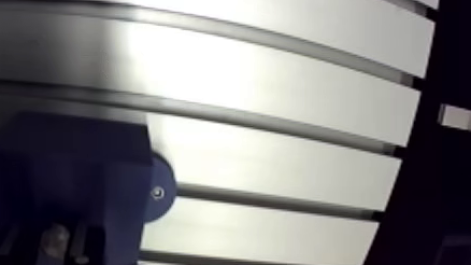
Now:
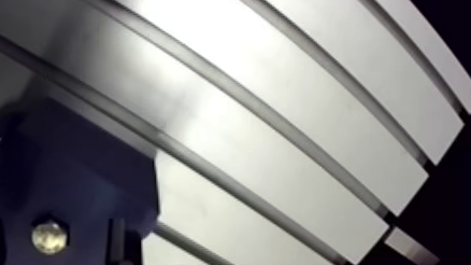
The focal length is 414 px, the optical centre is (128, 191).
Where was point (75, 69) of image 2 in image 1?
[38, 74]
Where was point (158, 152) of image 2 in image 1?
[149, 116]
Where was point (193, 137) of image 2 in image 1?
[178, 86]
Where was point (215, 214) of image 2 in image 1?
[238, 153]
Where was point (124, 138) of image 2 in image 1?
[114, 117]
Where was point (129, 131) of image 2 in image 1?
[116, 109]
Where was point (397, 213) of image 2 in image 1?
[422, 76]
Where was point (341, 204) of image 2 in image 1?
[360, 89]
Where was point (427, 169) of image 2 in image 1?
[431, 18]
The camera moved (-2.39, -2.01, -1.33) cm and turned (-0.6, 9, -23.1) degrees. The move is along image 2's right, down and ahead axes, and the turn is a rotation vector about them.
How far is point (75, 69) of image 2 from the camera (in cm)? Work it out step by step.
In image 1: (38, 74)
Lens distortion: too large to triangulate
Estimated depth ≈ 22.8 cm
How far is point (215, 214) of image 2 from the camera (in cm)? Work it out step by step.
In image 1: (238, 153)
Lens distortion: small
With the camera's turn undone = (238, 153) rotated by (0.6, -9, 23.1) degrees = (179, 182)
Disparity in x = 179 - 215 = -36 px
Pixels from centre = 179 - 128 = 51 px
Depth = (focal length × move right - pixels from centre × move ahead) / disparity = (414 × (-2.39) - 51 × (-1.33)) / (-36) = (-989.46 - (-67.83)) / (-36) = -921.63 / (-36) = 25.6 cm
